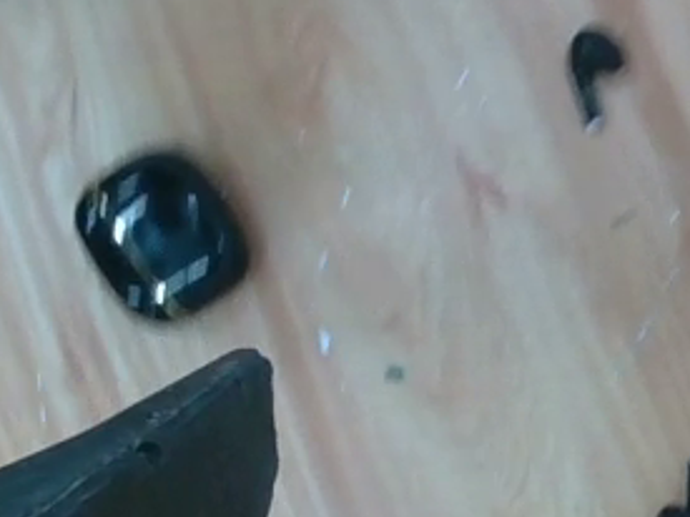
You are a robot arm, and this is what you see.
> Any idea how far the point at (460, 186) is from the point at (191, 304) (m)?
Approx. 0.091 m.
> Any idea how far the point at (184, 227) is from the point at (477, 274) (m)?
Approx. 0.092 m.
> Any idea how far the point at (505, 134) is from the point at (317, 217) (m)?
Approx. 0.067 m.
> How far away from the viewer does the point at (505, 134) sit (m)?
Approx. 0.350 m.
